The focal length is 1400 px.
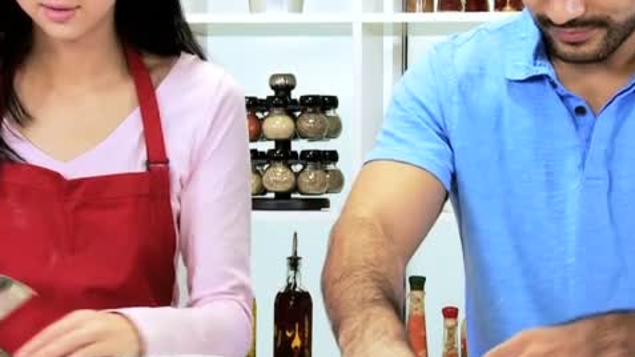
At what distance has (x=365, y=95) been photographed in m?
3.11

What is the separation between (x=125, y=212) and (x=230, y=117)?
0.20 metres

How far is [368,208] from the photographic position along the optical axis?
1.79 m

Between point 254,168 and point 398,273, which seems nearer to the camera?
point 398,273

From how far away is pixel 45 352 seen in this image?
5.12 feet

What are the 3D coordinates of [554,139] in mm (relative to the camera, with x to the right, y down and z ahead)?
(309, -51, 1826)

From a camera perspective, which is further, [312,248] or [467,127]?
[312,248]

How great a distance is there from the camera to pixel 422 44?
3427 millimetres

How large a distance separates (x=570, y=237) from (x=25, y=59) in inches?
31.6

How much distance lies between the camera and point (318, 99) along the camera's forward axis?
309 centimetres

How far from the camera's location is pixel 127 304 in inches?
73.7

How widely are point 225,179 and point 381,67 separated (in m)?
1.50

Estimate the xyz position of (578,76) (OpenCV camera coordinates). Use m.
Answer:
(0.35, -0.14, 1.86)

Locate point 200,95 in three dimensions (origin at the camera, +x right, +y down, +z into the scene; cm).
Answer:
(-16, -12, 195)

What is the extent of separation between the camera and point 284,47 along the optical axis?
3.47 m

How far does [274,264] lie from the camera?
3.55m

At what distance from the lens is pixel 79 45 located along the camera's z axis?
196 centimetres

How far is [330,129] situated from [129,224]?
1296 millimetres

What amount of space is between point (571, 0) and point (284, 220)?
149cm

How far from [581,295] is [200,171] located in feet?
1.76

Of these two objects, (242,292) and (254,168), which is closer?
(242,292)
